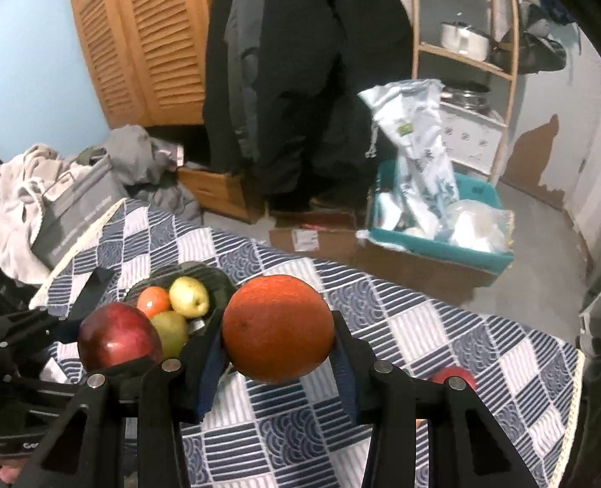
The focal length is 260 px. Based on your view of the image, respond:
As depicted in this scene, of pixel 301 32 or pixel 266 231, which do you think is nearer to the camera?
pixel 301 32

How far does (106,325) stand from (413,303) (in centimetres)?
37.3

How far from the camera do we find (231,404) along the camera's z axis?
268 millimetres

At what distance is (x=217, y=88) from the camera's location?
547mm

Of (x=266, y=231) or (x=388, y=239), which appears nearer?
(x=388, y=239)

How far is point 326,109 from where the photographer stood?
54.4cm

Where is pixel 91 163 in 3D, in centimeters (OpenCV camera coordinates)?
(-61.6, -25.1, 56.4)

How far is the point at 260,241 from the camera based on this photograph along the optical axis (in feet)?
3.199

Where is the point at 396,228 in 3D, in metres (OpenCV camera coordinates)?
(0.218, -0.036, 0.560)

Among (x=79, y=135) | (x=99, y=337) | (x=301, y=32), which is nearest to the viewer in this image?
(x=99, y=337)

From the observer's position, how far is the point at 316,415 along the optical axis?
0.273 metres

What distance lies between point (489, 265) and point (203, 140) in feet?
3.668

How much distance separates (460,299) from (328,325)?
2.150 ft

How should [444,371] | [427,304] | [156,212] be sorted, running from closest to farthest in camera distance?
[444,371] → [427,304] → [156,212]

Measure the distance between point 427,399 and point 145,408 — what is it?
8.3 centimetres

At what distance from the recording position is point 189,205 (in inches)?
38.87

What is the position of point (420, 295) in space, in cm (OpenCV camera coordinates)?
(18.3, 7.6, 36.0)

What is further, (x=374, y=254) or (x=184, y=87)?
(x=184, y=87)

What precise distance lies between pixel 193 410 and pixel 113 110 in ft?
4.216

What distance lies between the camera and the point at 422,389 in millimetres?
68

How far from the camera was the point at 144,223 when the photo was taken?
0.513m

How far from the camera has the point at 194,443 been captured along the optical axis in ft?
0.764

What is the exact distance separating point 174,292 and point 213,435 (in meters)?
0.211
